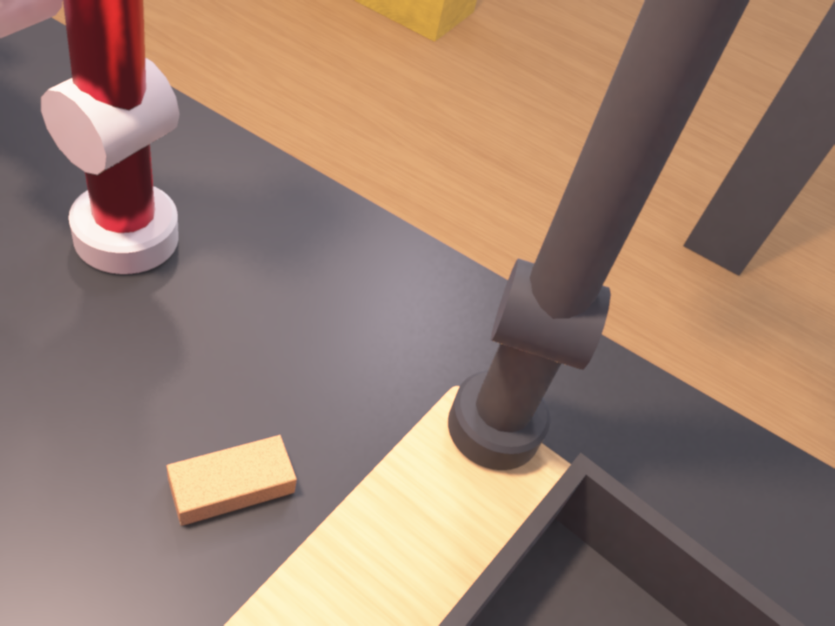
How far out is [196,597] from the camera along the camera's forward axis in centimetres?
55.8

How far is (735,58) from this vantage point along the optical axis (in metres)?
3.009

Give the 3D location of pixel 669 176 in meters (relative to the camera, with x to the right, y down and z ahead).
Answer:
(0.761, -0.414, 2.472)

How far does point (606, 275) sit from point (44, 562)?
42.2cm

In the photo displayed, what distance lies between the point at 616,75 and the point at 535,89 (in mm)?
2289

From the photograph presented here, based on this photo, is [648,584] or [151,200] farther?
[151,200]

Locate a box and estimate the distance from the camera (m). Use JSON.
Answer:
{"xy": [230, 479], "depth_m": 0.594}

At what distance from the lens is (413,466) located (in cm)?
65.3

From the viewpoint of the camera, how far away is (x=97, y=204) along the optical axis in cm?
68.6

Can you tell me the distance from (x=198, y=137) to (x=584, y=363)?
50.3 cm

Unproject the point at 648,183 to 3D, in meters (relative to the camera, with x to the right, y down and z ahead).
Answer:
(0.131, -0.074, 0.466)

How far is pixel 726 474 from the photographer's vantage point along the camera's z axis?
0.706 metres

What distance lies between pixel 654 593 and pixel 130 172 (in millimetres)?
524

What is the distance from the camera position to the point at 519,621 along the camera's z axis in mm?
586

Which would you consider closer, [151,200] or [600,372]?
[151,200]

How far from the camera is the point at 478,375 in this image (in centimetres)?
68.0

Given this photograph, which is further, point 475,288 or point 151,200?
point 475,288

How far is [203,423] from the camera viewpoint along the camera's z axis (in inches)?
25.33
